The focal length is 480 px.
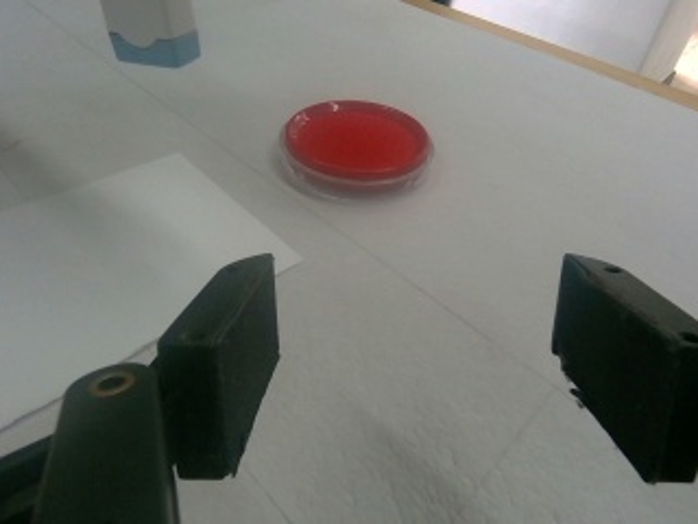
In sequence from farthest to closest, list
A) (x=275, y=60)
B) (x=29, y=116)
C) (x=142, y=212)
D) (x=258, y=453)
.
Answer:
(x=275, y=60), (x=29, y=116), (x=142, y=212), (x=258, y=453)

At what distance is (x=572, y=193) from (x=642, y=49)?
1.50 m

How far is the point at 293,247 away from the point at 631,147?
225 millimetres

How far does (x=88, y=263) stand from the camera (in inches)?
7.42

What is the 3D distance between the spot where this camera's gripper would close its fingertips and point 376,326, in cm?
6.4

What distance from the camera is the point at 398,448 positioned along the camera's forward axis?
0.14 metres

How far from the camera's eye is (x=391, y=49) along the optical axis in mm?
377

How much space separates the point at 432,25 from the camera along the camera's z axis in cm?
42.4

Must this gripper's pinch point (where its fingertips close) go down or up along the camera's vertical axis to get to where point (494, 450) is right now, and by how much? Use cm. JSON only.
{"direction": "down", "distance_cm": 5.1}

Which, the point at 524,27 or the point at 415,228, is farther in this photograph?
the point at 524,27

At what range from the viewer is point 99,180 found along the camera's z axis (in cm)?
22.9

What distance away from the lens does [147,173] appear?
235 millimetres

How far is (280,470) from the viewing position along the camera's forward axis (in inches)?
5.30

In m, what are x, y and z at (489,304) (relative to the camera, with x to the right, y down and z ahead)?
(0.056, 0.017, 0.184)

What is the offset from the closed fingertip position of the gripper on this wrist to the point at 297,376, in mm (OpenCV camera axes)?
(-32, 31, 45)

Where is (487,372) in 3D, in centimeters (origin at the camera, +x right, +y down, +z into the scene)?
(4.8, 3.8, 16.2)

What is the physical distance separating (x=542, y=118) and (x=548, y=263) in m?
0.14

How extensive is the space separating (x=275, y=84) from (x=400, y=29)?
16.0 cm

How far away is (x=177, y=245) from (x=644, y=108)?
324 mm

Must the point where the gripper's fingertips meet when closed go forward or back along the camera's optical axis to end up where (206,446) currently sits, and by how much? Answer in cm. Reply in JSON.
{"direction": "back", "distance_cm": 4.0}

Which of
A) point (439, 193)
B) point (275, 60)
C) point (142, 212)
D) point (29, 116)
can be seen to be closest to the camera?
point (142, 212)

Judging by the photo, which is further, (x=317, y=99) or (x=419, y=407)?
(x=317, y=99)

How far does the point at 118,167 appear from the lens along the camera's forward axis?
0.779ft

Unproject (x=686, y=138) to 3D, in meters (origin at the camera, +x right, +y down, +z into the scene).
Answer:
(0.221, -0.081, 0.297)

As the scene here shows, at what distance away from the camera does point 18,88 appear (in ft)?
0.96

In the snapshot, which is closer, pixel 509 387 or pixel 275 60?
pixel 509 387

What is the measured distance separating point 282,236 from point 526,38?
1.339 ft
